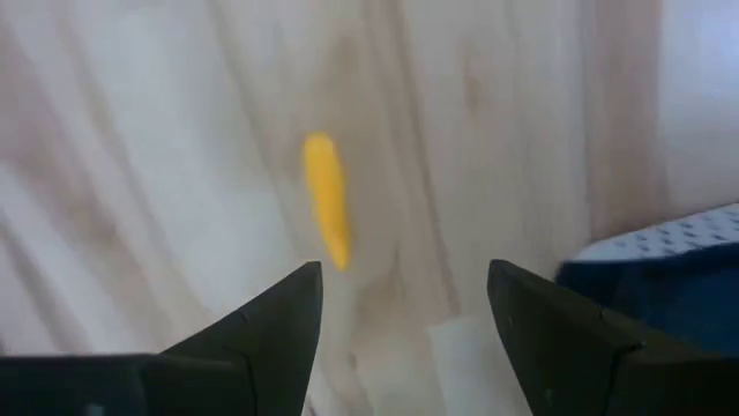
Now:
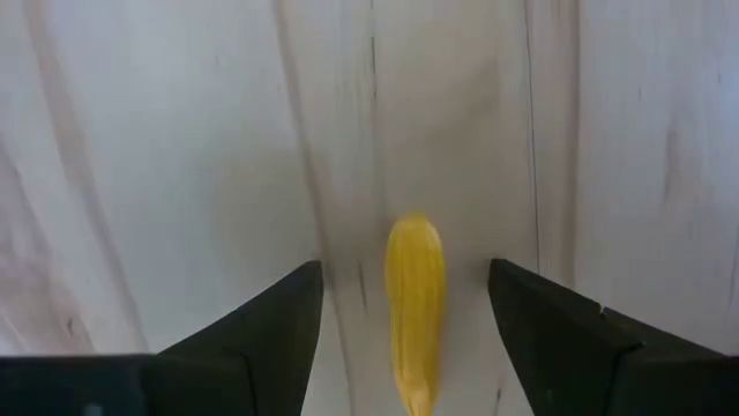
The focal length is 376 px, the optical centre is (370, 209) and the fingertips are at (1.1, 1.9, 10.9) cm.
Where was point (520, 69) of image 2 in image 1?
[365, 36]
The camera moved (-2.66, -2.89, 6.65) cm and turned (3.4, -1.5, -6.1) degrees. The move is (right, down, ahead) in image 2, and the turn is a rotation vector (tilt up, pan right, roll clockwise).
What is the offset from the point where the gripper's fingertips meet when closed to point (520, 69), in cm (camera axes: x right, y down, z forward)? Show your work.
Same point in image 1: (365, 36)
Lens distortion: small
Without the rotation = (365, 36) rotated by (-3.4, 1.5, 6.1) degrees = (392, 63)
Parallax in x = 392 - 520 = -128 px
Pixels from centre = 392 - 370 = 22 px
Depth = (focal length * move right - pixels from centre * move ahead) / parallax = (376 * (-2.66) - 22 * 6.65) / (-128) = (-1000.16 - 146.3) / (-128) = -1146.46 / (-128) = 9.0 cm
Right of the camera = (x - centre x) * depth / focal length = (520 - 370) * 9.0 / 376 = 3.6 cm
Down from the camera = (y - centre y) * depth / focal length = (69 - 209) * 9.0 / 376 = -3.4 cm
Offset = (right, down, depth) - fingertips = (3.6, -3.4, 9.0) - (1.1, 1.9, 10.9) = (2.5, -5.3, -1.9) cm
Between the fingers? no
